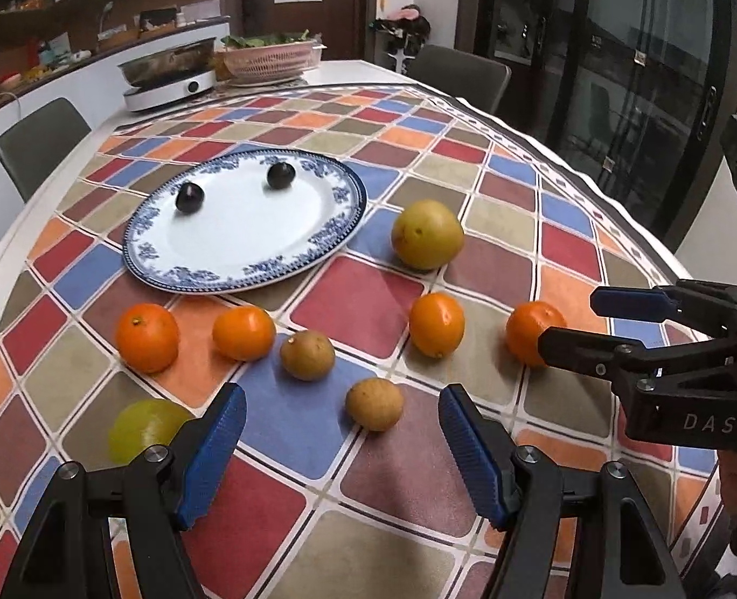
From where this photo was taken, how far away is the pan at pixel (166, 75) in millimeters? Digits only.
522
From where this photo was taken, how far away is the green fruit at pixel (144, 430) in millimeters? Digits only.
100
From where this photo was taken, how far away is the large yellow pear at pixel (427, 233) in millimeters? Digits only.
203
From where this photo was taken, how far away is point (273, 107) in millimeters? Digits only.
507
From where this photo was taken, how far away is the blue-rimmed white plate at pixel (249, 255) in millimeters? Digits only.
228
